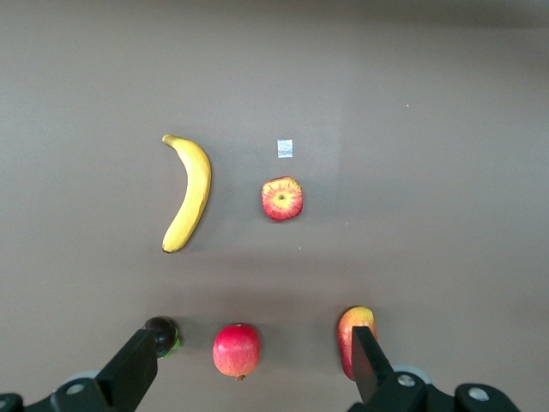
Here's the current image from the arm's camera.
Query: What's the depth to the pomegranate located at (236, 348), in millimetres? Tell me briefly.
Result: Estimated at 505 millimeters.
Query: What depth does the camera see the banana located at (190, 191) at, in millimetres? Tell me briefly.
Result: Roughly 525 millimeters.
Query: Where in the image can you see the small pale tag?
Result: (285, 148)
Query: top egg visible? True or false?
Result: false
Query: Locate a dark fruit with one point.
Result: (165, 331)
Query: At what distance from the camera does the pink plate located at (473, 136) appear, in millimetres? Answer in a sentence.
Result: No pink plate in view, so I can't say.
